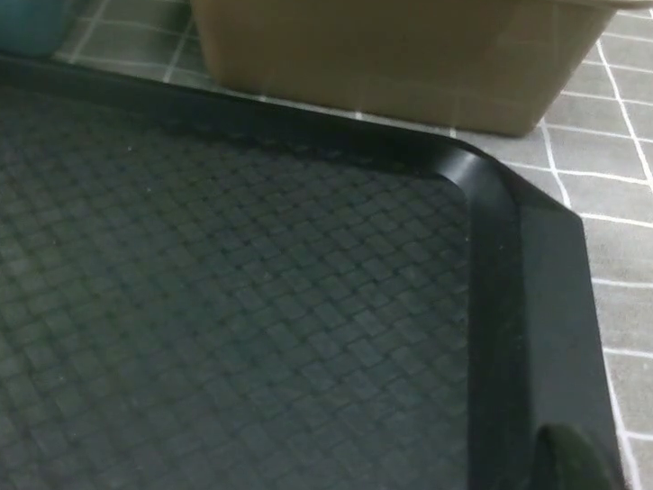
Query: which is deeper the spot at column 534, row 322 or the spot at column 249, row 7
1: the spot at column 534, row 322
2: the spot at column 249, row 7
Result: 2
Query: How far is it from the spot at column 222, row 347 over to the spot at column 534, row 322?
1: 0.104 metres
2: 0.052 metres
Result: 1
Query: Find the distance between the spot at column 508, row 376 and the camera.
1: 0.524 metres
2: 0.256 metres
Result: 2
